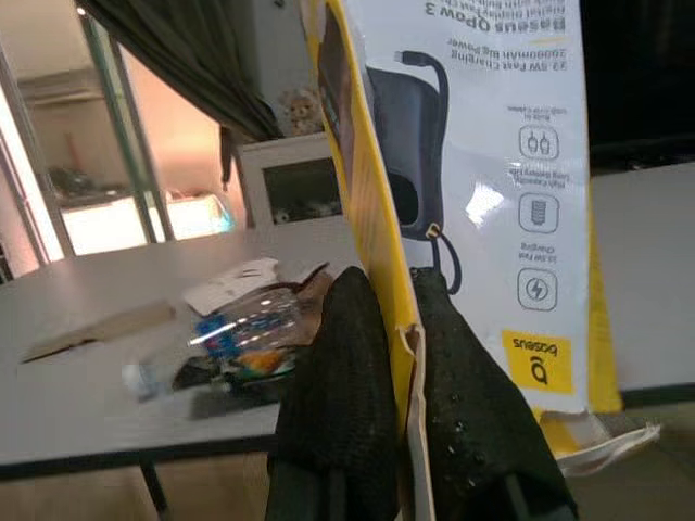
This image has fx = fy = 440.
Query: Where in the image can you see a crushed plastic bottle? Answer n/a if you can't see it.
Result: [244, 327]
